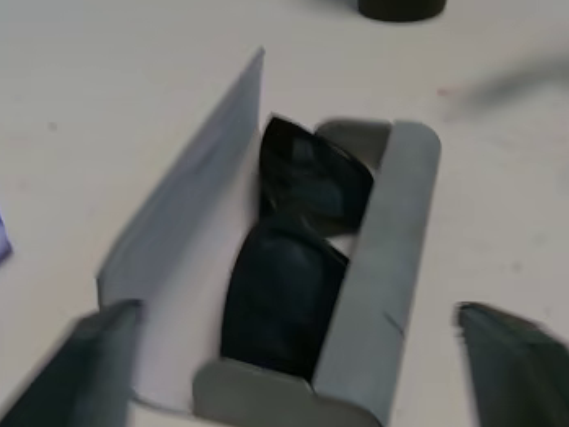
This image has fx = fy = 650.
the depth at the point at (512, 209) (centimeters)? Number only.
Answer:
26.2
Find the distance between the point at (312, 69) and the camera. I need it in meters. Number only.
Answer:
0.379
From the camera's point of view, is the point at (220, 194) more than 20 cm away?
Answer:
yes
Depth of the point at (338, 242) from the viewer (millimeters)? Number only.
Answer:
250
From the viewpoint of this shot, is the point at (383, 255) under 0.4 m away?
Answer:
yes
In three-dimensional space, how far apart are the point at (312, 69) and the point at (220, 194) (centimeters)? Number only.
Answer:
15.7
